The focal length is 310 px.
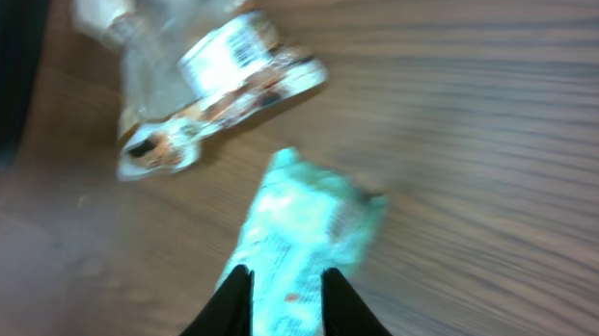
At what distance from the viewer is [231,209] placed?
0.241m

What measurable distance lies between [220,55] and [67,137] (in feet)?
0.701

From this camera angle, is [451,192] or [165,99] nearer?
[451,192]

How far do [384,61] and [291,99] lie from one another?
0.067m

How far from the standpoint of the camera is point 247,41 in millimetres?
194

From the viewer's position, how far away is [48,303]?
12.56 inches

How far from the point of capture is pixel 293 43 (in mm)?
222

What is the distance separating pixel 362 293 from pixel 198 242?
13.4 centimetres

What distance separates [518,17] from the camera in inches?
6.87

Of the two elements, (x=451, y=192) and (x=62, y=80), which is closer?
(x=451, y=192)

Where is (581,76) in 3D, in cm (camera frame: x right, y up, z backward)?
(14.9, 4.8, -16.5)

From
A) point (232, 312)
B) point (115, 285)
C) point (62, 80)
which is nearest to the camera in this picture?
point (232, 312)

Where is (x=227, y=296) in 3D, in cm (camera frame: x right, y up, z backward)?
(-1.7, -3.0, -7.2)

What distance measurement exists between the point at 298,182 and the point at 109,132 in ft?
0.654

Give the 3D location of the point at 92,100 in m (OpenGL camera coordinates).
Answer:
(-0.197, 0.064, -0.292)

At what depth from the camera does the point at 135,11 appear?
219mm

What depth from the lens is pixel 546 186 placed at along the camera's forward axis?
0.171 metres

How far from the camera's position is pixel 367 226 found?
0.190 m

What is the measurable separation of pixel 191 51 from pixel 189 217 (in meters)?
0.129

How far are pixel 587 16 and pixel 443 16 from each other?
2.73 inches

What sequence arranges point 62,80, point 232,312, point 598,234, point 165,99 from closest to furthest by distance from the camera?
point 232,312 → point 598,234 → point 165,99 → point 62,80

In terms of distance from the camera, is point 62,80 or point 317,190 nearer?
point 317,190

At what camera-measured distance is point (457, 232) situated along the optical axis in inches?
7.36
